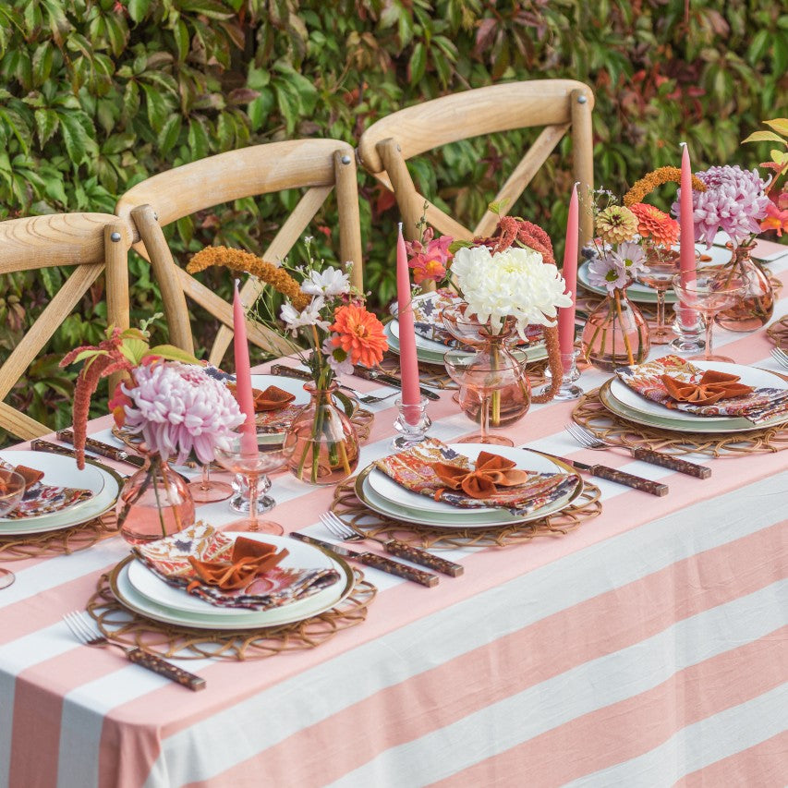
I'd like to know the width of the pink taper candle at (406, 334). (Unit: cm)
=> Approximately 2.1 centimetres.
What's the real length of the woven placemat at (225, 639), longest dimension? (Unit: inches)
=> Estimated 11.9 inches.
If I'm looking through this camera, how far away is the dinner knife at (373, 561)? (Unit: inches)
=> Around 103.3 inches.
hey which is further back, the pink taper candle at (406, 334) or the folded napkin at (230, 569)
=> My answer is the pink taper candle.
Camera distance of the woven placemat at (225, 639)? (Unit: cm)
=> The woven placemat at (225, 639) sits about 244.3 centimetres away.
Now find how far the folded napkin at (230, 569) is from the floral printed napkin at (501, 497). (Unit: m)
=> Somewhere around 0.419 metres.
